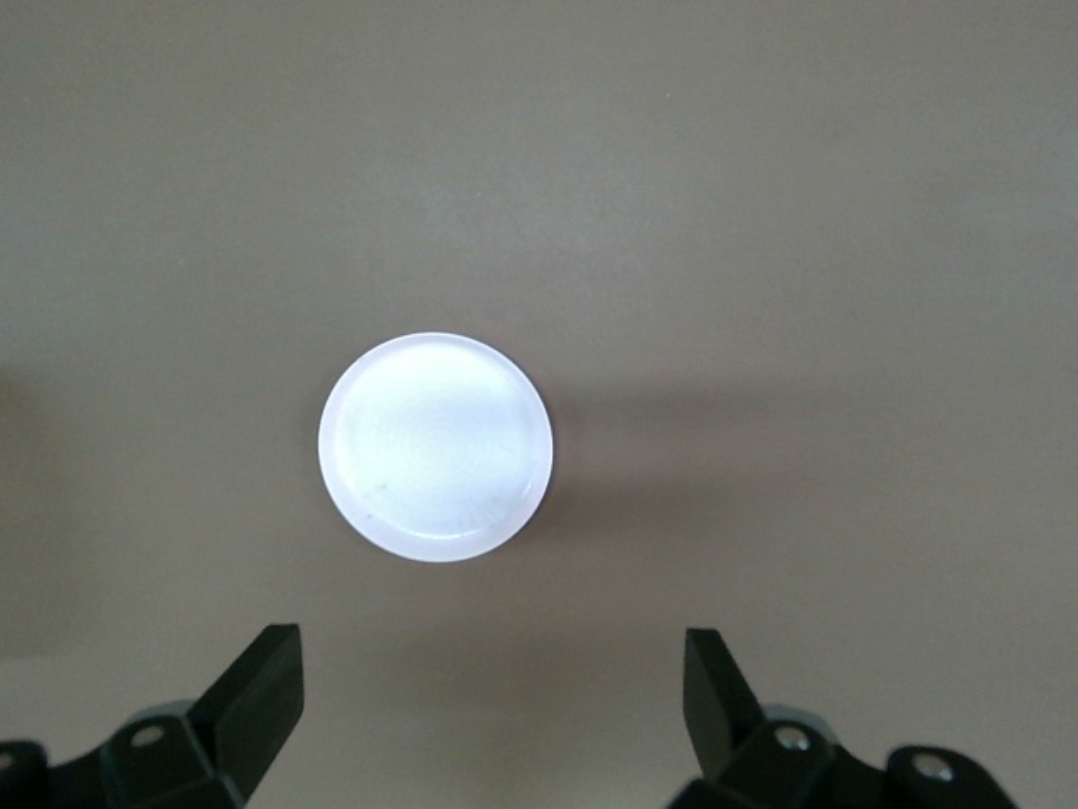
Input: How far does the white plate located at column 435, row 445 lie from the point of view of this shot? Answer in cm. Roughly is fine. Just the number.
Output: 53
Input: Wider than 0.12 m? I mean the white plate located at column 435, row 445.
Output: Yes.
